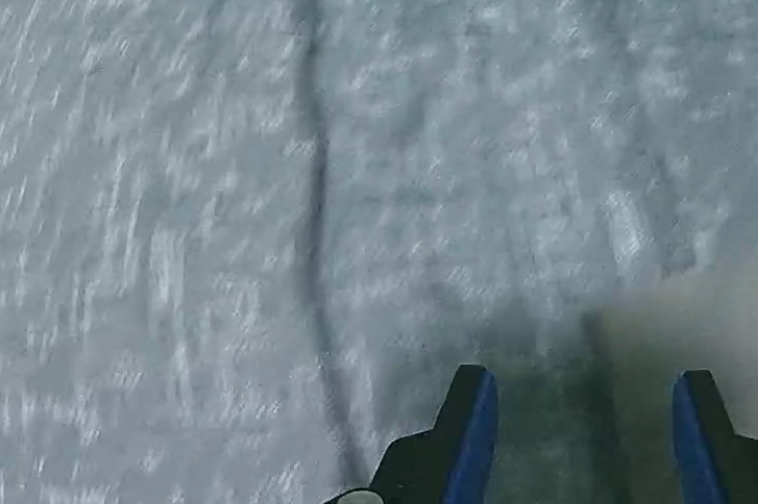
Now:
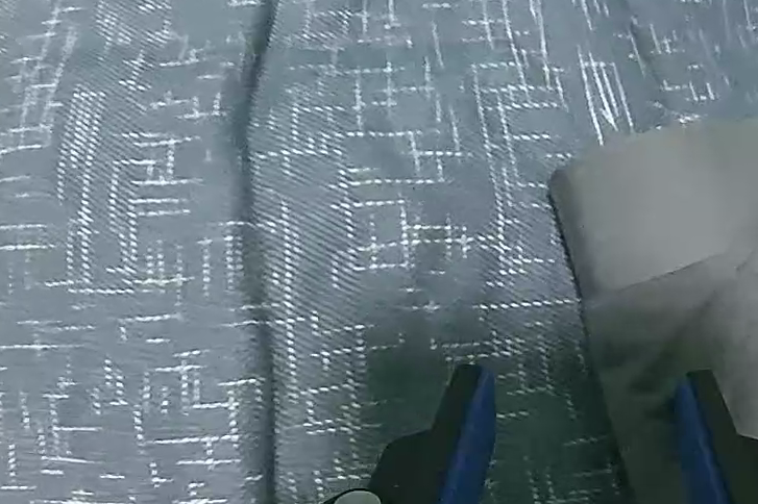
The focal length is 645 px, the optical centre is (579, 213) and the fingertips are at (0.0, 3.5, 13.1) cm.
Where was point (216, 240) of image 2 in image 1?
[300, 374]
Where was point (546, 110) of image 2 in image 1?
[579, 241]
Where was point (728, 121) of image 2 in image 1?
[738, 239]
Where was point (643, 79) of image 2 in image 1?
[664, 203]
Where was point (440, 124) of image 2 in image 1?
[486, 263]
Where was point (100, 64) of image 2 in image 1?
[172, 209]
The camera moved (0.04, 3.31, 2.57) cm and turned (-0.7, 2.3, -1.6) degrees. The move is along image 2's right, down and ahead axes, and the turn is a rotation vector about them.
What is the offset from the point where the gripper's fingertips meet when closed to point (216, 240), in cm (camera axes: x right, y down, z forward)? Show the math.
Same point in image 1: (300, 374)
Lens distortion: too large to triangulate
Depth: about 12.8 cm
Right of the camera: about -8.1 cm
Down from the camera: about 0.6 cm
Offset = (right, down, depth) - fingertips = (-8.1, 0.6, 12.8) - (0.0, 3.5, 13.1) = (-8.1, -2.9, -0.3) cm
Between the fingers? no
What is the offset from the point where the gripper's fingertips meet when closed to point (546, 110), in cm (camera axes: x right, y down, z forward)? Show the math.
Same point in image 1: (579, 241)
Lens distortion: small
With the camera's turn undone = (579, 241) rotated by (0.7, -2.3, 1.6) degrees = (552, 233)
Disparity in y = 233 - 110 = 123 px
Pixels from centre = 233 - 213 = 20 px
Depth = (focal length * move down - pixels from centre * move ahead) / disparity = (645 * 3.31 - 20 * 2.57) / 123 = (2134.95 - 51.4) / 123 = 2083.55 / 123 = 16.9 cm
Right of the camera = (x - centre x) * depth / focal length = (546 - 579) * 16.9 / 645 = -0.9 cm
Down from the camera = (y - centre y) * depth / focal length = (110 - 213) * 16.9 / 645 = -2.7 cm
Offset = (right, down, depth) - fingertips = (-0.9, -2.7, 16.9) - (0.0, 3.5, 13.1) = (-0.9, -6.2, 3.8) cm
Between the fingers? no
